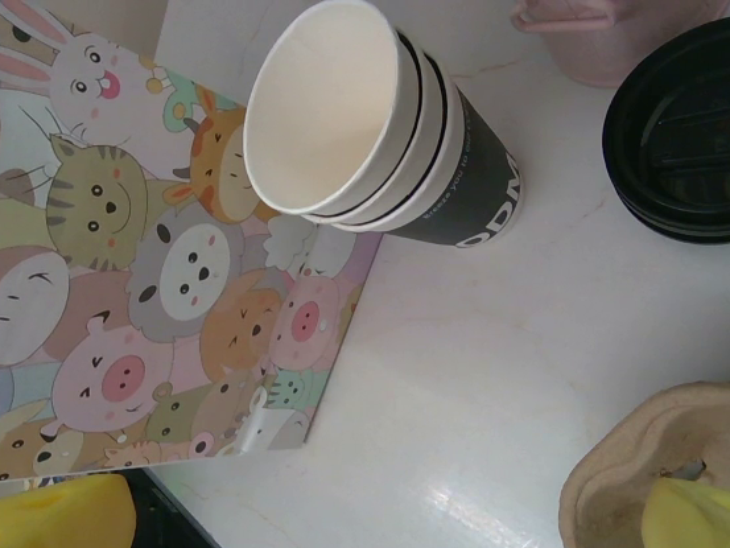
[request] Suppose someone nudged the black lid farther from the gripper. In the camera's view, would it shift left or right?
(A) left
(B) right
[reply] B
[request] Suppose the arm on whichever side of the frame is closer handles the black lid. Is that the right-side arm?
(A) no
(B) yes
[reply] B
